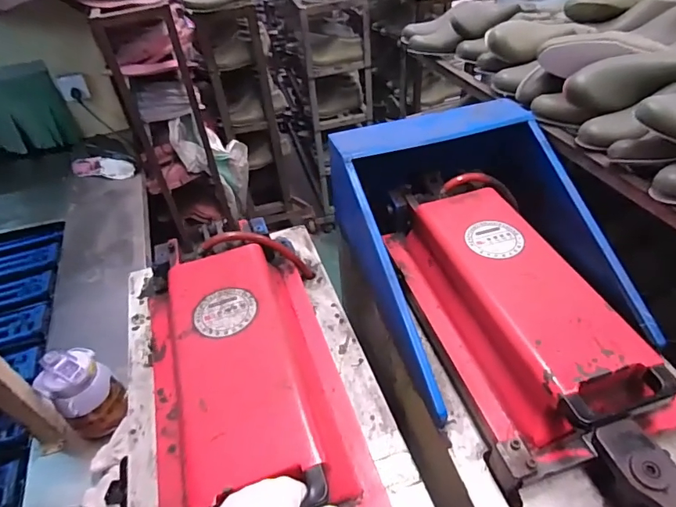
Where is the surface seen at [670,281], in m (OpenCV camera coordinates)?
(0.742, 0.062, 1.020)

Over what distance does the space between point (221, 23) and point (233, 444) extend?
5.351 ft

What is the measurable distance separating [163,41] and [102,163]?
1.513 feet

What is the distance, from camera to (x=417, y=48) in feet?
3.976

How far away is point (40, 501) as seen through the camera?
80.7 cm

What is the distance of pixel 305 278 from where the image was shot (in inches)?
36.71

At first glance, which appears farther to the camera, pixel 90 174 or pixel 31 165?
pixel 31 165

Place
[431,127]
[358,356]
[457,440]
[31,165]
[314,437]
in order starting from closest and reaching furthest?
[314,437]
[457,440]
[358,356]
[431,127]
[31,165]

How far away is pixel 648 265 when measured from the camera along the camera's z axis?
3.498 ft

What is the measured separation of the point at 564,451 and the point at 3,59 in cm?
188.8

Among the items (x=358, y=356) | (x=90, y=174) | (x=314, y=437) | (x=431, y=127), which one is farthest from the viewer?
(x=90, y=174)

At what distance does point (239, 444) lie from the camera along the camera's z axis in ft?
1.814

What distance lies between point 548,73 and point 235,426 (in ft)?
2.902

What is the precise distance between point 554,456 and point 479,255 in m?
0.311

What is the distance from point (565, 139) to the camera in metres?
0.870

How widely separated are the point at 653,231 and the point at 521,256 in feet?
1.716

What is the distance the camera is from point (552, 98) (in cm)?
88.5

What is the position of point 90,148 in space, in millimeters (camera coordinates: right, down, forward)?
(-863, -367, 1595)

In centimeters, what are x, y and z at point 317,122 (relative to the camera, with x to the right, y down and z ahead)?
(-8.6, -54.5, 190.4)

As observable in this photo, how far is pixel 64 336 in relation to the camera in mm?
1067

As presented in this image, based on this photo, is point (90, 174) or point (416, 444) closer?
point (416, 444)

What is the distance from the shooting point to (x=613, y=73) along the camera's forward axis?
0.814 meters

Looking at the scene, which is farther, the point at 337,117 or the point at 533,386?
the point at 337,117
